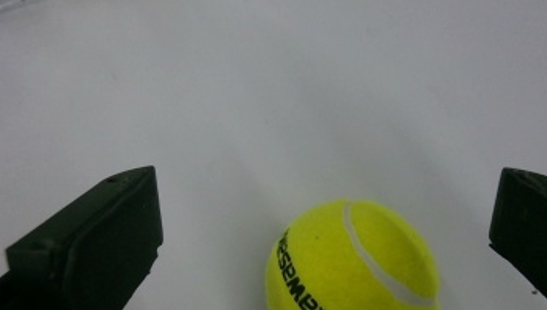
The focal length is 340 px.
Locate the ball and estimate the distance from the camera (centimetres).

[352, 276], 10.7 centimetres

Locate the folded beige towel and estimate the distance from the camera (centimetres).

I don't see the folded beige towel anywhere in the frame.

